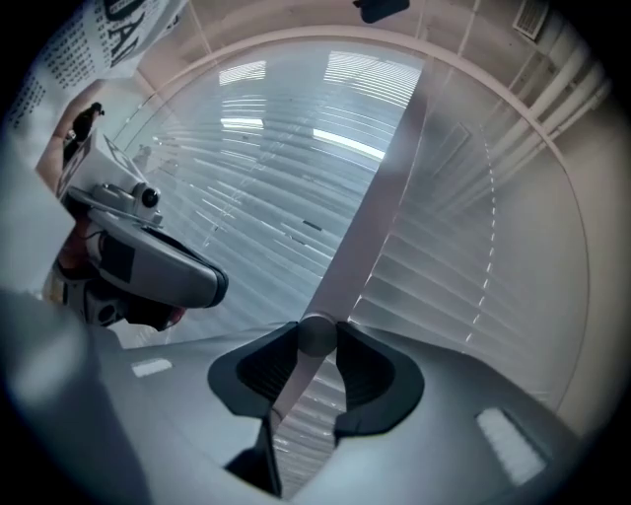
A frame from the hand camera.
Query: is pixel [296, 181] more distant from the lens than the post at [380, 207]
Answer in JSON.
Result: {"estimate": true}
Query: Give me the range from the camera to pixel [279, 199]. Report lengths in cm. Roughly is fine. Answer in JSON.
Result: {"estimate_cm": 19}
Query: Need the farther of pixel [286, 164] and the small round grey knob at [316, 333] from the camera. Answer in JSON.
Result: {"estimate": "pixel [286, 164]"}
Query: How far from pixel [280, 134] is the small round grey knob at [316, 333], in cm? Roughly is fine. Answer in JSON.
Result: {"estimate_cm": 29}
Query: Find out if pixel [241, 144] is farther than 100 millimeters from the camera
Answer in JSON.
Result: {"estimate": true}
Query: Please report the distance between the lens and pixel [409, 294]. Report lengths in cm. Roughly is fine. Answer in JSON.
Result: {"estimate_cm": 14}
